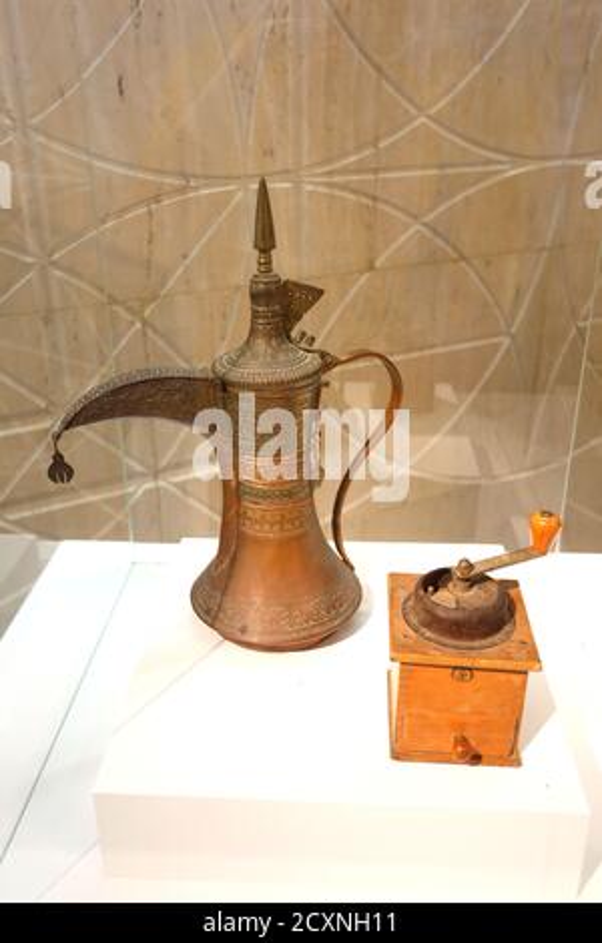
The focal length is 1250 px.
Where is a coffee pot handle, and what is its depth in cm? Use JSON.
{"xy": [370, 440], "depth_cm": 96.4}
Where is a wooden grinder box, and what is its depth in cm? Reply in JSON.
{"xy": [456, 691], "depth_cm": 86.9}
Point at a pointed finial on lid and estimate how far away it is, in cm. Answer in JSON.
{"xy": [263, 229], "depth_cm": 90.5}
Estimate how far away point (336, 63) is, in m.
1.237
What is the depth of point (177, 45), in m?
1.209
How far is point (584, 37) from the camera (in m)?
1.192
